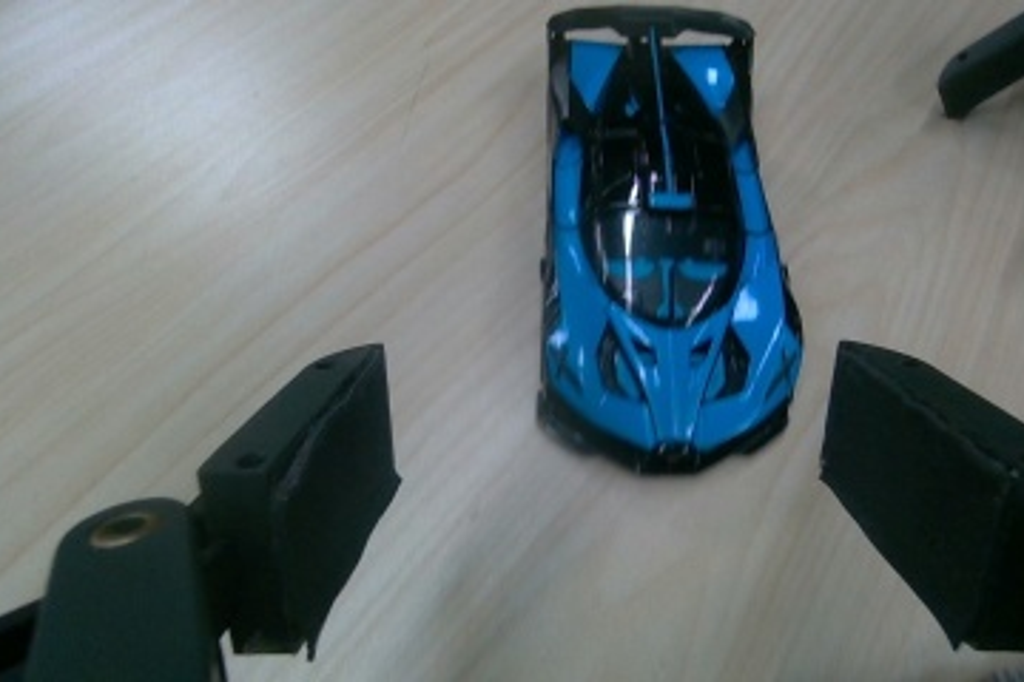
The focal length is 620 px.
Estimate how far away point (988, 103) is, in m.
0.240
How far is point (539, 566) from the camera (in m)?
0.151
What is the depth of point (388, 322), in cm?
18.3
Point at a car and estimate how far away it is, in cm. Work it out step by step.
Position in the image: (669, 279)
Edges: (547, 238), (775, 238)
Size in pixels = 775 − 547 = 228 px
Physical size ≈ 6.3 cm
Distance from the camera = focal length × physical size ÷ size in pixels = 620 × 6.3 ÷ 228 = 17.1 cm
